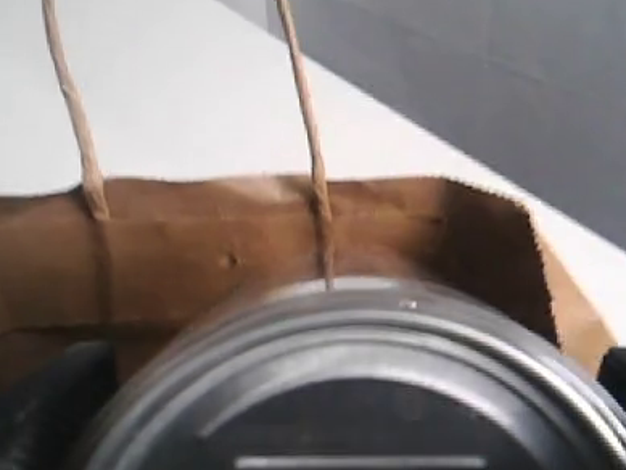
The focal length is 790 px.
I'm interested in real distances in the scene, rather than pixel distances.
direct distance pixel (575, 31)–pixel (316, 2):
41.1 centimetres.
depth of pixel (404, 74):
110.3 centimetres.
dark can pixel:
(348, 464)
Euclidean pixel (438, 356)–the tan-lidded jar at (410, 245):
Not found.
